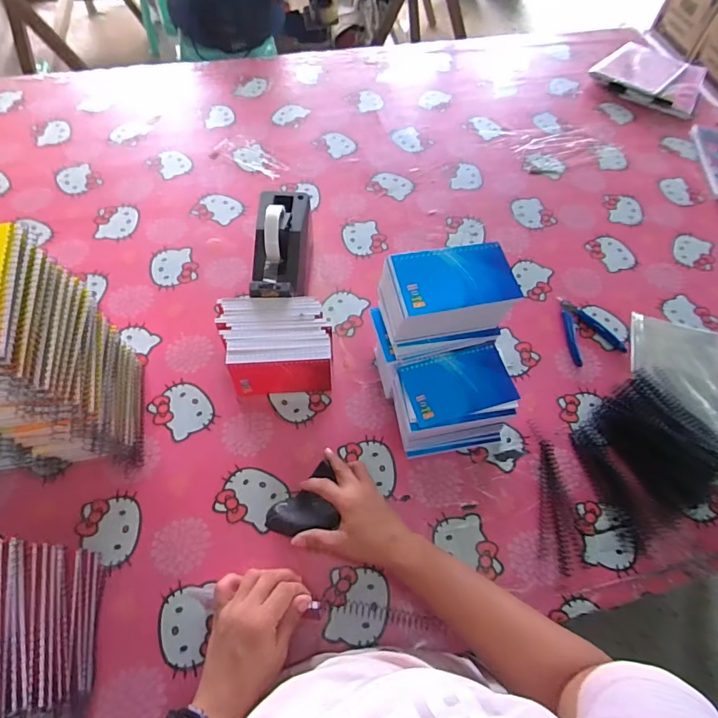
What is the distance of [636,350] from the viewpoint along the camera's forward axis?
670 mm

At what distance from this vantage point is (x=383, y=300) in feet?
1.805

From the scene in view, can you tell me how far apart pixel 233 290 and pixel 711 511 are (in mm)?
726

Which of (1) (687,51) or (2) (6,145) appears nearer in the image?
(2) (6,145)

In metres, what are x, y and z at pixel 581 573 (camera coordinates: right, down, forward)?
(0.263, 0.254, 0.528)

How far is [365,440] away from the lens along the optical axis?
60.1cm

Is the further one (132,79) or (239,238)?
(132,79)

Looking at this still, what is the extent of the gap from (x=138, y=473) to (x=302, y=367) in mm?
246

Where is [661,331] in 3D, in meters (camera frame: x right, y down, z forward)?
(0.460, -0.042, 0.677)

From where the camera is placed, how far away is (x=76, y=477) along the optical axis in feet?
1.848

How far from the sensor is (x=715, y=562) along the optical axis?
54.4 centimetres

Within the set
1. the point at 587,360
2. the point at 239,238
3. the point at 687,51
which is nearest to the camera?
the point at 587,360

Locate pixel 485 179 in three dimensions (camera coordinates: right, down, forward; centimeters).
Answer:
(24.5, -34.7, 86.2)

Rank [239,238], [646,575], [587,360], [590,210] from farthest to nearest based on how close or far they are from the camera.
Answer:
[590,210]
[239,238]
[587,360]
[646,575]

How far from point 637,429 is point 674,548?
147 millimetres

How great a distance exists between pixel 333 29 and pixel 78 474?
2.292m

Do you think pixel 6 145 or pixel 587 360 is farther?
pixel 6 145

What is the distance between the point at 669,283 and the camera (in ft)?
2.459

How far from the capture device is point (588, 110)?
1.014m

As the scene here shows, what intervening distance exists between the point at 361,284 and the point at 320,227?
5.70 inches

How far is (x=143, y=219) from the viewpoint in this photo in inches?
30.45

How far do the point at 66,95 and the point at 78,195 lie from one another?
333 mm

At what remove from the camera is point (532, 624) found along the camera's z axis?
421 mm
